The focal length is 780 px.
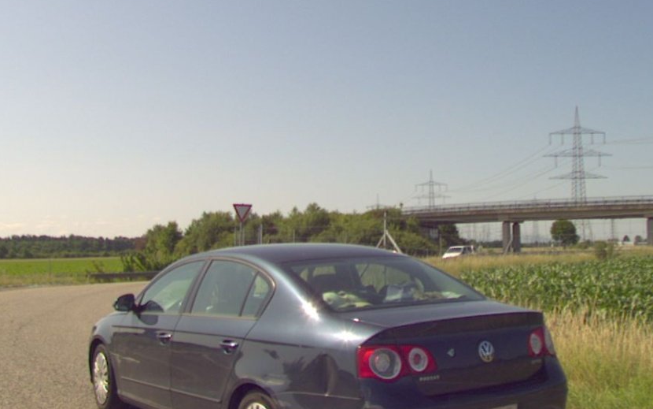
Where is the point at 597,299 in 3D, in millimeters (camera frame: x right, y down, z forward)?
(1510, 519, 4500)

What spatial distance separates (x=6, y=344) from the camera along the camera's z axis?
11.6m

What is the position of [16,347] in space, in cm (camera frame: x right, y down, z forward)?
(-455, 204, 1117)

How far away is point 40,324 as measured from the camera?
14930 mm

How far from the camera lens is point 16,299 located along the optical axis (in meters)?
22.8

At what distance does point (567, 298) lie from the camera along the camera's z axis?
14.3 feet

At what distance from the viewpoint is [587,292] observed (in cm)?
447

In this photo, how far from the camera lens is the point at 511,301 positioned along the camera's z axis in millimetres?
4152

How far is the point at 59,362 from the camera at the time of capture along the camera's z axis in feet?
31.5

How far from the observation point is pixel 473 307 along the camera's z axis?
400cm

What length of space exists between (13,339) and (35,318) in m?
3.89

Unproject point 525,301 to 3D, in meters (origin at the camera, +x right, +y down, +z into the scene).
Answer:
(1.01, 0.49, 4.09)

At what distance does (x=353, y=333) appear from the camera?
209 inches
